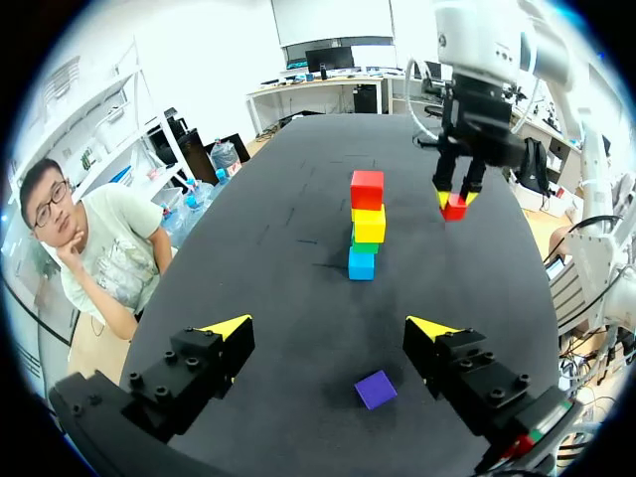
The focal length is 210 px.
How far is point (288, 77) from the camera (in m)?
2.013
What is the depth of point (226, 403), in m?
0.169
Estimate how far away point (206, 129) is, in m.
1.863
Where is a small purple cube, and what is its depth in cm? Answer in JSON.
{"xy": [376, 390], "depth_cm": 15.4}
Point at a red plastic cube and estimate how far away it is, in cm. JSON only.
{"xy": [453, 213], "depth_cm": 26.5}
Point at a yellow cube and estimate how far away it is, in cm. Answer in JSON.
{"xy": [370, 223], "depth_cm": 20.2}
